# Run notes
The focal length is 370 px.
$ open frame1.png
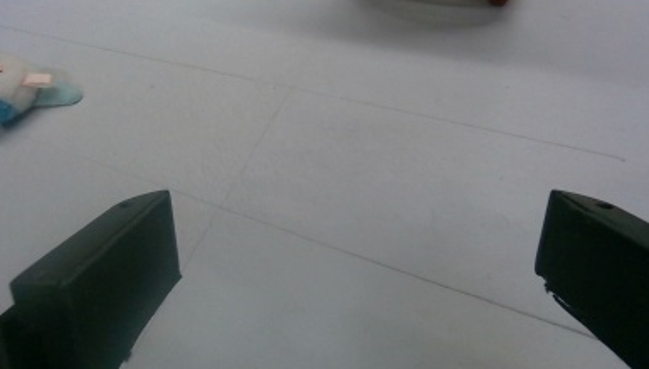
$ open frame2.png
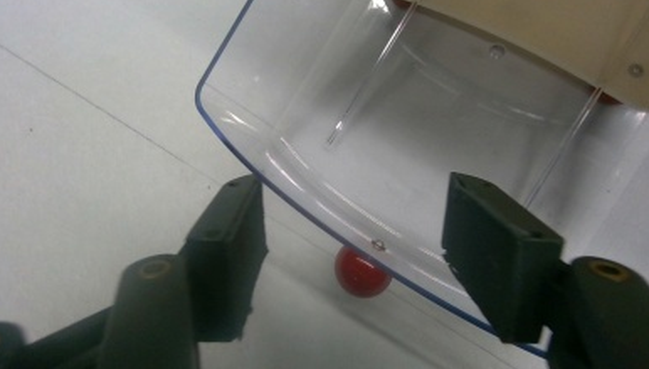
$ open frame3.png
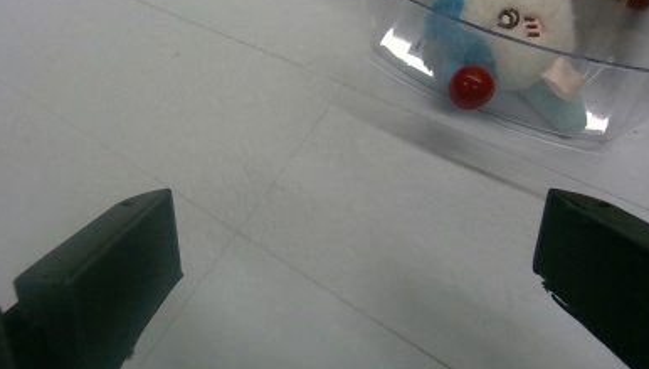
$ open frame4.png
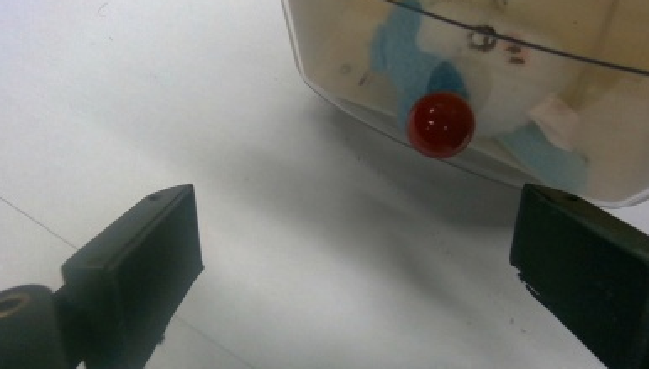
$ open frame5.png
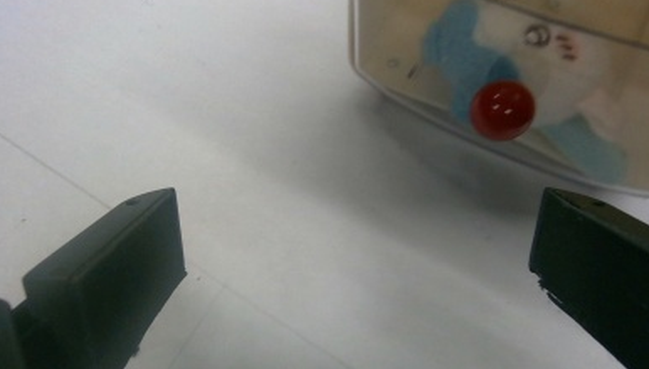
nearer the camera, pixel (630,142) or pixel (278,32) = pixel (630,142)
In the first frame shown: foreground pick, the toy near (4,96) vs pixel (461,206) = pixel (461,206)
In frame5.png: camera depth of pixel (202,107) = 0.183 metres
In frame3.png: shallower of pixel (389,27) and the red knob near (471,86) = the red knob near (471,86)
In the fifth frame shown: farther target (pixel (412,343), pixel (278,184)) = pixel (278,184)
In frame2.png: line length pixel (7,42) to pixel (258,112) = 0.137 metres
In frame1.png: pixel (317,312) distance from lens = 0.165 metres
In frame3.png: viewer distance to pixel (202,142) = 0.183 metres
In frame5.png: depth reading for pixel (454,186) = 0.156 metres
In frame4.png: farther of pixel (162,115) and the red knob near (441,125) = pixel (162,115)
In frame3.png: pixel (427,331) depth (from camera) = 0.136 metres
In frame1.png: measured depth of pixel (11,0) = 0.343 metres
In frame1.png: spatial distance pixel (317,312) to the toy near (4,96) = 0.247 metres
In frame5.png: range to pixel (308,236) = 0.151 metres
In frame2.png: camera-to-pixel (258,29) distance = 0.172 metres
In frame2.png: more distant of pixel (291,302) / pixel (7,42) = pixel (7,42)
